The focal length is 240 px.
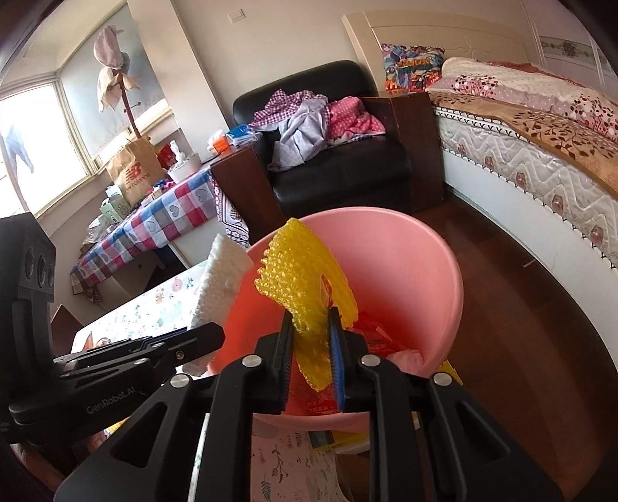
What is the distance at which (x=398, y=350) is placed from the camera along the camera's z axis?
0.285m

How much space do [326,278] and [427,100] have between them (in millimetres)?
960

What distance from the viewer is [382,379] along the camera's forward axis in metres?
0.066

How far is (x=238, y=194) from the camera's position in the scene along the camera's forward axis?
85.6 cm

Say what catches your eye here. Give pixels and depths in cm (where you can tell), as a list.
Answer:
- yellow foam mesh (301, 270)
- bin (444, 270): 15.9 cm

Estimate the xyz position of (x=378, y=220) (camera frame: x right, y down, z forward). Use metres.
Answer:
(0.069, -0.035, 0.236)

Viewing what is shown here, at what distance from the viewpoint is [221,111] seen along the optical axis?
1.198 metres

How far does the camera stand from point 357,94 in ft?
3.621

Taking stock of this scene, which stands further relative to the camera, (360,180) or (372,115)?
(372,115)

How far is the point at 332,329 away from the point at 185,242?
1112 millimetres

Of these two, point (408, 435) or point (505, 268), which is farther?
point (505, 268)

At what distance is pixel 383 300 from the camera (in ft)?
0.936

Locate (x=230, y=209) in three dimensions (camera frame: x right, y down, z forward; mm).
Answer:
(-313, -176, 876)

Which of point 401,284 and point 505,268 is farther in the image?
point 505,268

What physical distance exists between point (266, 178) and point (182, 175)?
1.611 ft

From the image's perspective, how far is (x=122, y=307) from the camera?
1.136 feet

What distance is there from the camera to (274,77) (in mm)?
1153

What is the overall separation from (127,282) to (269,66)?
1.596 metres
